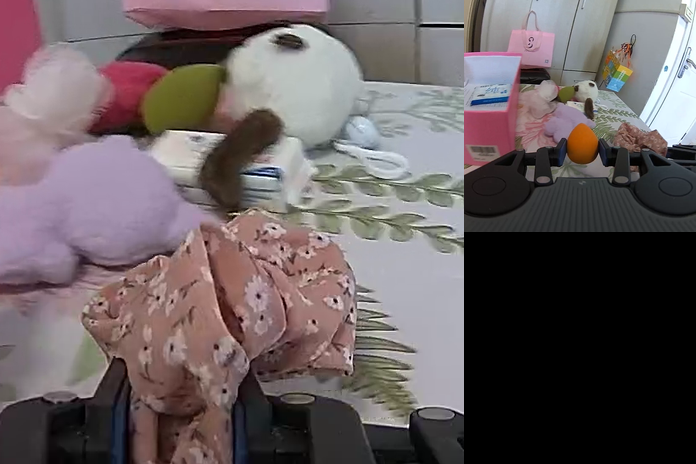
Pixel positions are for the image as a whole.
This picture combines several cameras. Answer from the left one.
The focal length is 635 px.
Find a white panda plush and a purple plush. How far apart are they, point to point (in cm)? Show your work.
White panda plush: pixel (293, 81), depth ~ 32.3 cm
Purple plush: pixel (73, 216), depth ~ 27.8 cm
Offset in the image plane ~ 13.0 cm
Depth offset = 32.3 - 27.8 = 4.5 cm
Straight-line distance = sqrt(offset in the image plane**2 + depth offset**2) = sqrt(13.0**2 + 4.5**2) = 13.8 cm
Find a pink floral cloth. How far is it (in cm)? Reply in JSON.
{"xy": [226, 310], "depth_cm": 12.5}
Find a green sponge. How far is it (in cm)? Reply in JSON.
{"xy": [183, 97], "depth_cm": 36.2}
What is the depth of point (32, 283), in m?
0.278
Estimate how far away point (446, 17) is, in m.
0.977
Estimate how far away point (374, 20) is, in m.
1.011
